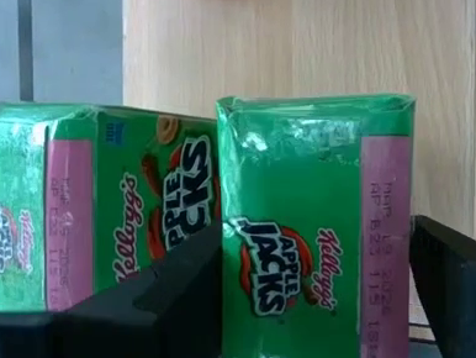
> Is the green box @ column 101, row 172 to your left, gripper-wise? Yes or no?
yes
